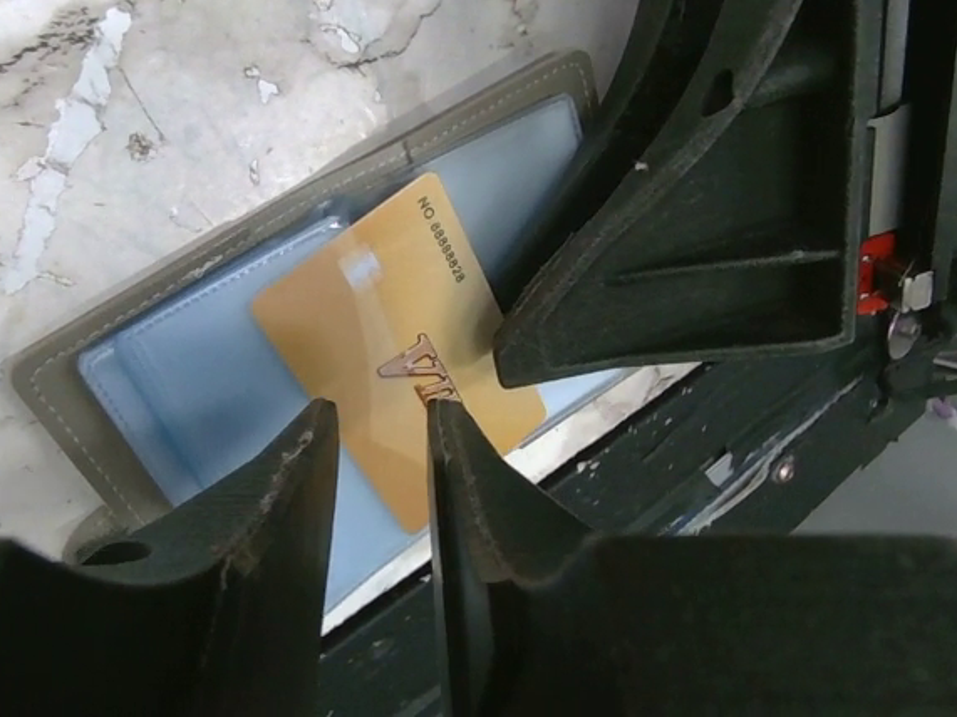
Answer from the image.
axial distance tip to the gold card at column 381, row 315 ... 3 centimetres
